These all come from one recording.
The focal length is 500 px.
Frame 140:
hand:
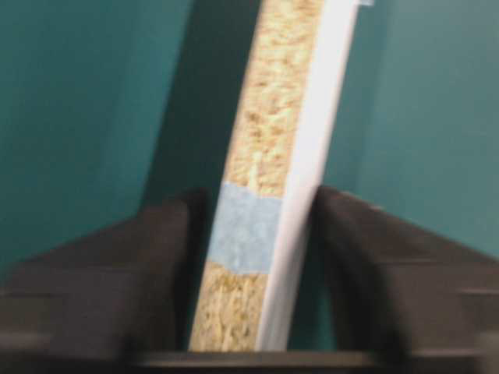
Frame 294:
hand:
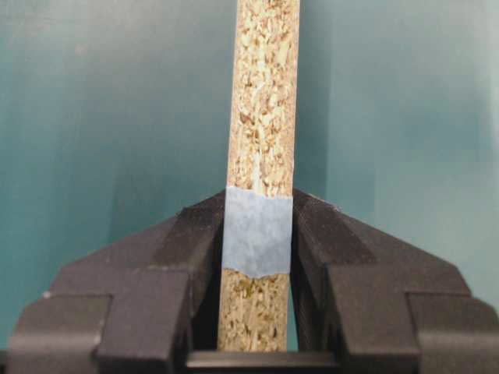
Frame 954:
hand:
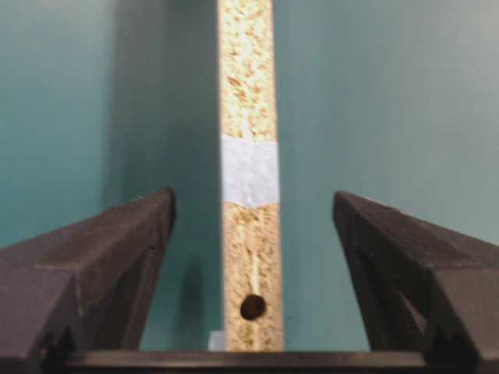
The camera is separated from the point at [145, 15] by 15.8 cm.
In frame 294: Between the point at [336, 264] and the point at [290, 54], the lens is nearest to the point at [336, 264].
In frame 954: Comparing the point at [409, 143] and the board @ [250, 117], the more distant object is the point at [409, 143].
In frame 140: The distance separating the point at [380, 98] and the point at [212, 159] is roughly 4.7 cm.
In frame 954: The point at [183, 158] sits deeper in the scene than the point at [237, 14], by 3.7 cm.
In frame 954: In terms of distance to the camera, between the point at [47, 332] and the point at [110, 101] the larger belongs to the point at [110, 101].
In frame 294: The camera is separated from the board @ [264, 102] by 11.1 cm.
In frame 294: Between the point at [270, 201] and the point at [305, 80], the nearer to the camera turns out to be the point at [270, 201].
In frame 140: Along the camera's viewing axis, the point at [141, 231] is 9.6 cm out.
